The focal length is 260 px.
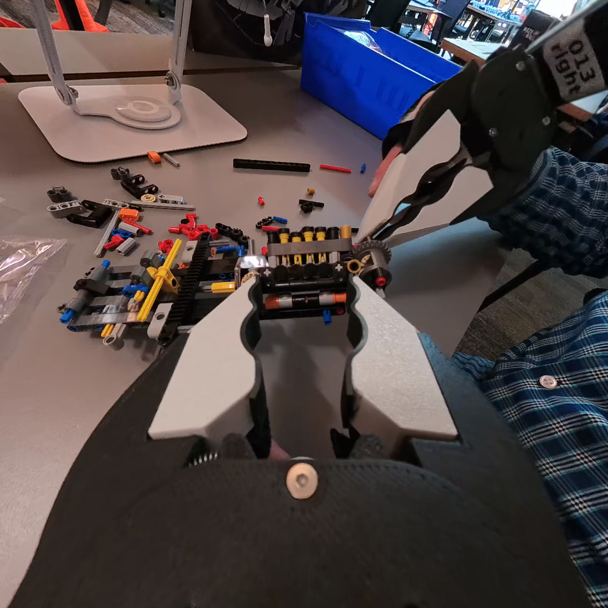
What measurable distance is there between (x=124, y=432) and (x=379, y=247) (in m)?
0.145

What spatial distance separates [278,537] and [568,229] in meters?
0.399

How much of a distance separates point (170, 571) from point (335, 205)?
13.30 inches

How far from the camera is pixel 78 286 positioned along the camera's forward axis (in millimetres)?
168

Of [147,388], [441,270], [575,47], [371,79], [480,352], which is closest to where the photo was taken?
[147,388]

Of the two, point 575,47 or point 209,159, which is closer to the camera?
point 575,47

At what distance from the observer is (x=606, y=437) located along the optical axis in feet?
0.519

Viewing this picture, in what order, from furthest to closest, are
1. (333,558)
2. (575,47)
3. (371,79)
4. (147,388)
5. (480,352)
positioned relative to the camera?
(480,352) → (371,79) → (575,47) → (147,388) → (333,558)

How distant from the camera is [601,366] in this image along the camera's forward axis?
183mm

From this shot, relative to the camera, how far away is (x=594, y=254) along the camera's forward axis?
294 millimetres

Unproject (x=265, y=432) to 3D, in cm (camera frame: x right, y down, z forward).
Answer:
(-2.5, 8.3, 16.6)

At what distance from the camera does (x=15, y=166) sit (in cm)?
24.2

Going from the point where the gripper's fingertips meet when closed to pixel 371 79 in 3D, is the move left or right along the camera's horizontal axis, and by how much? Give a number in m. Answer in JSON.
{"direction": "right", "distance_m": 0.112}

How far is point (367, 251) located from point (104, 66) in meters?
0.523

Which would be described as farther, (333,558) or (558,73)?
(558,73)

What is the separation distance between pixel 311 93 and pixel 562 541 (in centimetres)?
65.8

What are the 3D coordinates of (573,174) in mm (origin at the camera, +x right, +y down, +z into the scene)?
(282, -136, 267)

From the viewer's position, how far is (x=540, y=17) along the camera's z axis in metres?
1.577

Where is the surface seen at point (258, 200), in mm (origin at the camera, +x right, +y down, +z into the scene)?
(-51, -118, 290)

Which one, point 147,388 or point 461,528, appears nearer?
point 461,528

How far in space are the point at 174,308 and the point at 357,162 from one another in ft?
1.221

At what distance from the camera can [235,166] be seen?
318 millimetres

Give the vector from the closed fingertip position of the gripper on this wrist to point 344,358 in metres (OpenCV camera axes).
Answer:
(0.033, 0.060, 0.058)

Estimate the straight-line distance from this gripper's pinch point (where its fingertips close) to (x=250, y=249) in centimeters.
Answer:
10.7

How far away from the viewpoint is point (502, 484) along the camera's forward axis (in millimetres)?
52

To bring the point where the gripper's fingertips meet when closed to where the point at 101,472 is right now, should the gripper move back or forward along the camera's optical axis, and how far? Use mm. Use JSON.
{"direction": "back", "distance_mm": 98}

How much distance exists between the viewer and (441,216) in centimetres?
18.0
